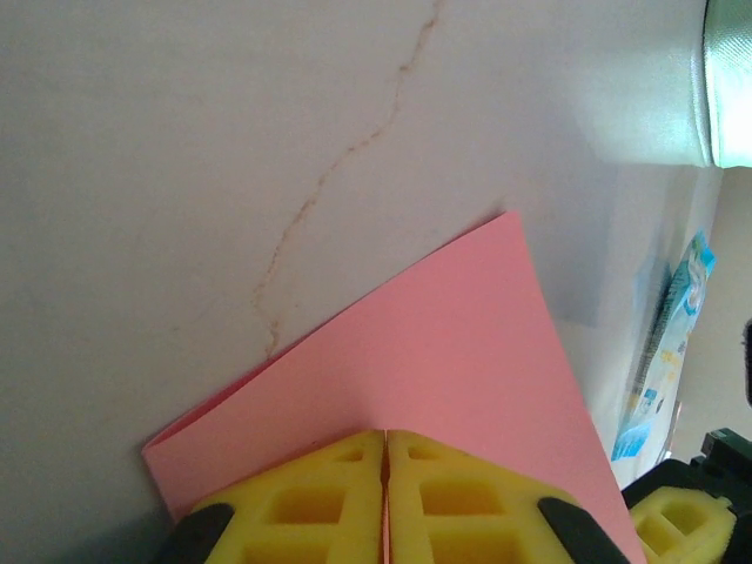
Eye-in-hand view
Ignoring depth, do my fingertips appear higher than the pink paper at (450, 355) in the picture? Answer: No
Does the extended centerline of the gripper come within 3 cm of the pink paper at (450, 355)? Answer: Yes
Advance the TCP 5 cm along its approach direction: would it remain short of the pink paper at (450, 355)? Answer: No
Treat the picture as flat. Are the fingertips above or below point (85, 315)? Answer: Below
